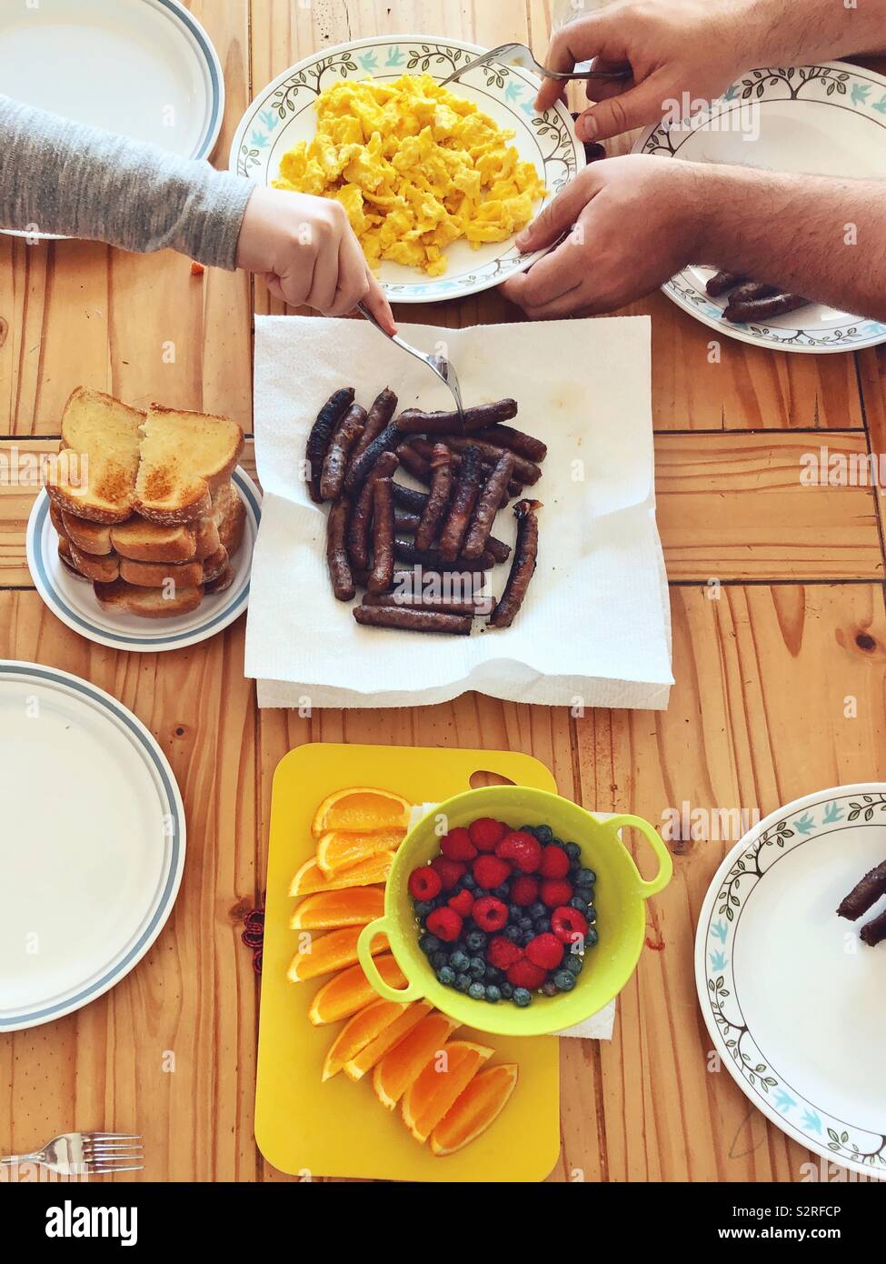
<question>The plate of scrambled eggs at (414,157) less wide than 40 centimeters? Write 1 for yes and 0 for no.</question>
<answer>1</answer>
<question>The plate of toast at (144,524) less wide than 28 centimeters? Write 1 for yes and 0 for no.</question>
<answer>1</answer>
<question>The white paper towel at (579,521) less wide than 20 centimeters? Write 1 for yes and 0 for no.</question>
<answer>0</answer>
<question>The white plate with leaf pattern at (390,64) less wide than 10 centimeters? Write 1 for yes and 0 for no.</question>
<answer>0</answer>
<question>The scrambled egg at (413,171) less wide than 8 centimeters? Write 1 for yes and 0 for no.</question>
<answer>0</answer>
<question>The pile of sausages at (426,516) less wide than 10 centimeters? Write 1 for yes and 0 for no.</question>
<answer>0</answer>
